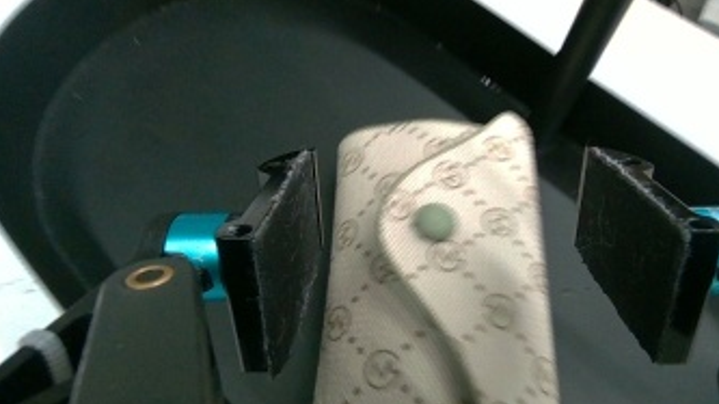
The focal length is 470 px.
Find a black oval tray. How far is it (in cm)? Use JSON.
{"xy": [171, 113], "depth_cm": 16.3}
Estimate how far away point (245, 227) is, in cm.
7.7
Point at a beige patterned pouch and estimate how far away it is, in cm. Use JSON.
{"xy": [441, 307], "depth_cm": 10.3}
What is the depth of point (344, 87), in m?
0.175
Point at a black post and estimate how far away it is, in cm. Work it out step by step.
Location: (590, 37)
Opposite edges: (569, 30), (604, 47)
Apparent size = sqrt((604 - 569)^2 + (47 - 30)^2) = 39 px
True size: about 1.1 cm
Depth = focal length * true size / apparent size = 470 * 1.1 / 39 = 13.3 cm
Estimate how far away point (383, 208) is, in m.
0.117
